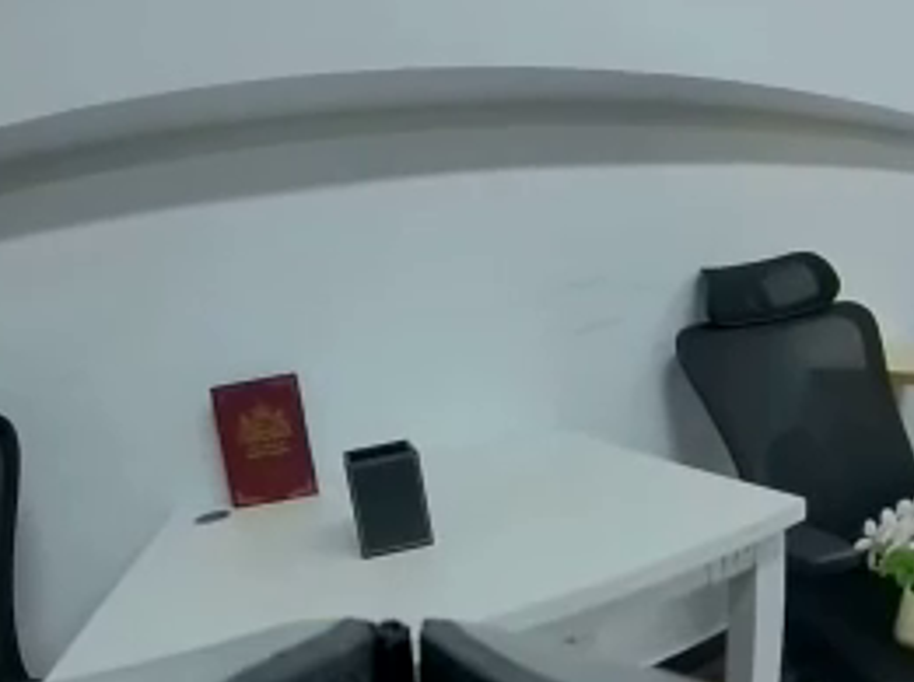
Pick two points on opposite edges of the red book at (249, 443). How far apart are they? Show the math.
Physical size ~ 15.8 cm
Opposite edges: (218, 449), (304, 433)
Apparent size = sqrt((304 - 218)**2 + (449 - 433)**2) = 87 px
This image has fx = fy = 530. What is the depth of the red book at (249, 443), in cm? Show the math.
Distance from the camera = focal length * physical size / apparent size = 530 * 15.8 / 87 = 96.3 cm
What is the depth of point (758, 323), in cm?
108.9
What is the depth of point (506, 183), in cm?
108.8
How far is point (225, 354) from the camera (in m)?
0.964
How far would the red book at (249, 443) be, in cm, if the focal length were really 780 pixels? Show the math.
Distance from the camera = focal length * physical size / apparent size = 780 * 15.8 / 87 = 141.7 cm
